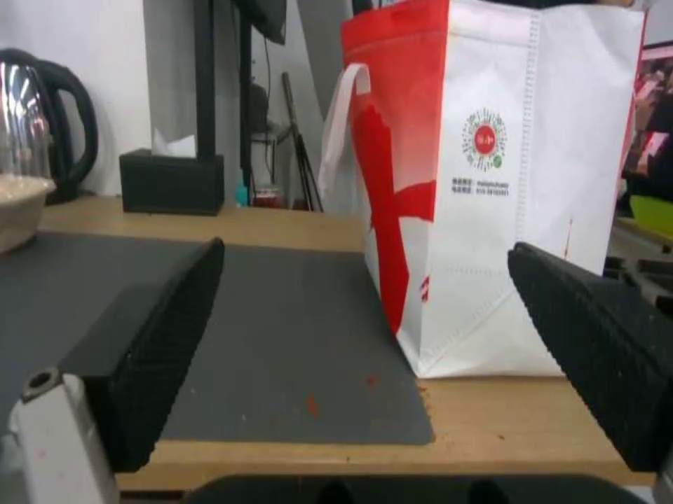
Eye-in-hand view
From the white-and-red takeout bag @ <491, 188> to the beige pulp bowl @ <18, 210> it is 0.664 m.
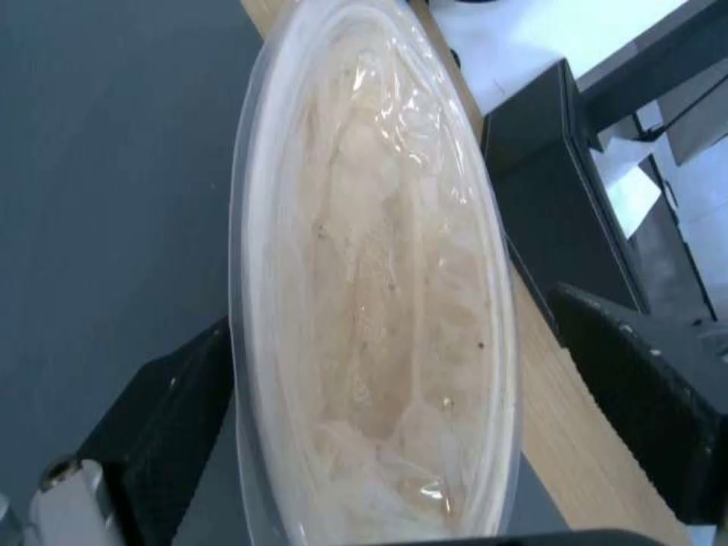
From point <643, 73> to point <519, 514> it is 0.442 m.
